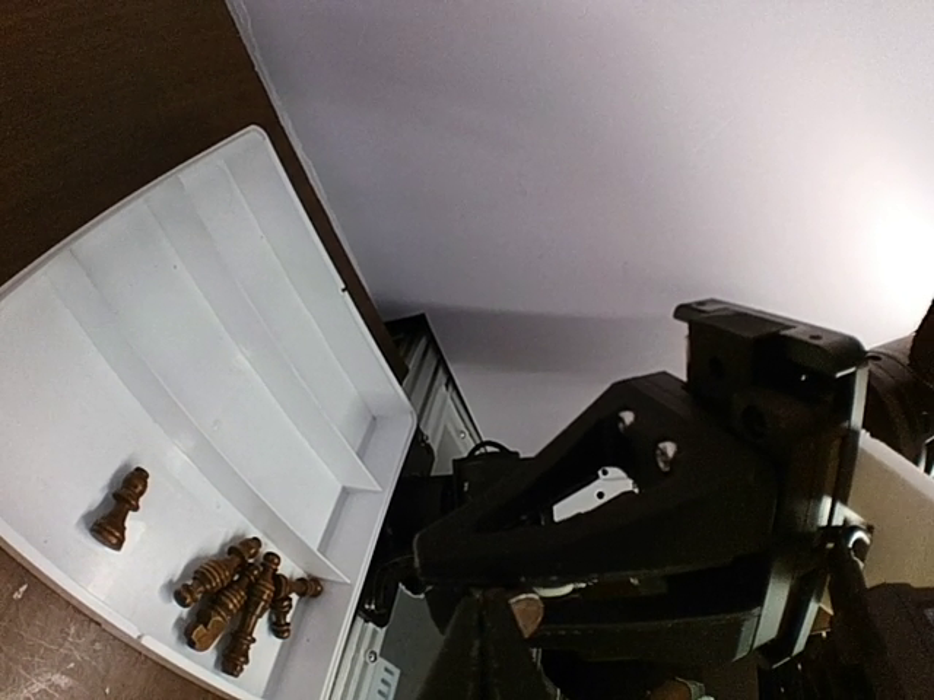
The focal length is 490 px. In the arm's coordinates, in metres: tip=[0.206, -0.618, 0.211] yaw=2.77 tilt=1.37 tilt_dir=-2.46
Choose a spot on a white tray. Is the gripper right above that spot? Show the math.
White tray: pixel (186, 341)
Spot straight below the gripper: (80, 573)
Offset right in the picture ~ 0.017 m
Offset up in the picture ~ 0.140 m
Picture right, in the arm's axes = (cos(yaw), sin(yaw)) = (cos(2.77), sin(2.77)) = (-0.932, 0.363)
Picture up, in the arm's axes = (-sin(yaw), cos(yaw)) = (-0.363, -0.932)
Move = offset right * picture right + offset up * picture up = 0.017 * (-0.932, 0.363) + 0.140 * (-0.363, -0.932) = (-0.067, -0.124) m
Target = tip + move = (0.206, -0.618) + (-0.067, -0.124) = (0.139, -0.742) m
Length of the move = sqrt((-0.067)**2 + (-0.124)**2) = 0.141 m
Lined up (within 0.02 m)? 0.141 >= 0.02, so no
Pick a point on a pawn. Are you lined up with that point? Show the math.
Pawn: pixel (108, 528)
Spot straight below the gripper: (80, 573)
Offset right in the picture ~ 0.004 m
Offset up in the picture ~ 0.024 m
Picture right, in the arm's axes = (cos(yaw), sin(yaw)) = (cos(2.77), sin(2.77)) = (-0.932, 0.363)
Picture up, in the arm's axes = (-sin(yaw), cos(yaw)) = (-0.363, -0.932)
Move = offset right * picture right + offset up * picture up = 0.004 * (-0.932, 0.363) + 0.024 * (-0.363, -0.932) = (-0.012, -0.021) m
Target = tip + move = (0.206, -0.618) + (-0.012, -0.021) = (0.194, -0.639) m
Length of the move = sqrt((-0.012)**2 + (-0.021)**2) = 0.024 m
Lined up (within 0.02 m)? 0.024 >= 0.02, so no
